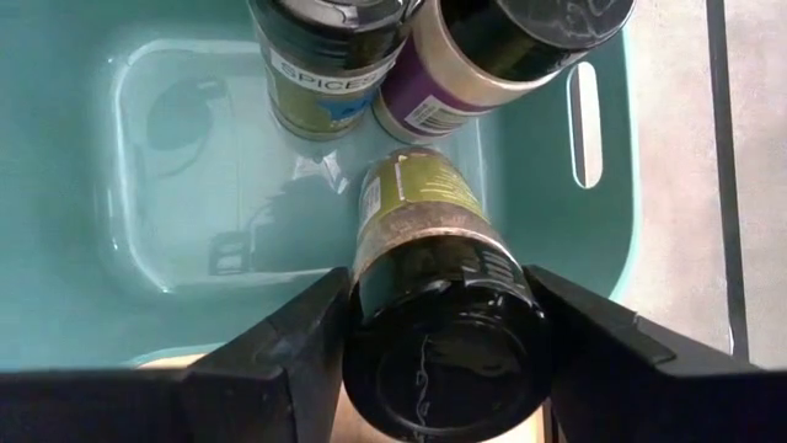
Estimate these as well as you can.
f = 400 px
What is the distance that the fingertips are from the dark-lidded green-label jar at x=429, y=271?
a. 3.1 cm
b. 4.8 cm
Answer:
a.
